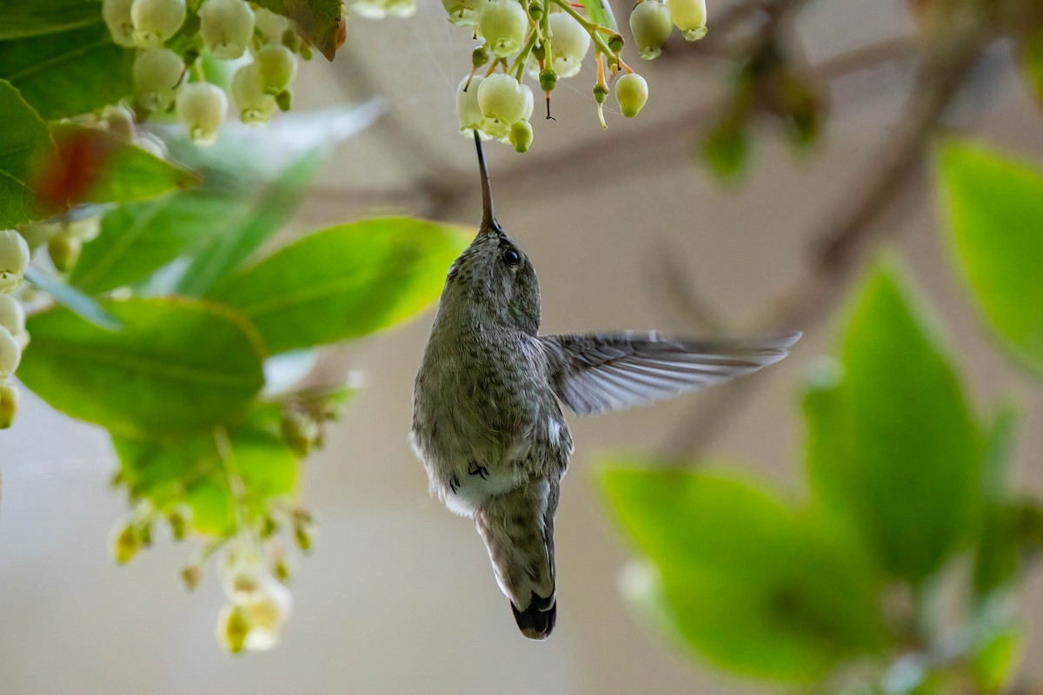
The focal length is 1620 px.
Would you mind estimating how wide the green leaf @ [895, 435] is, in inches?
approx. 1.5 in
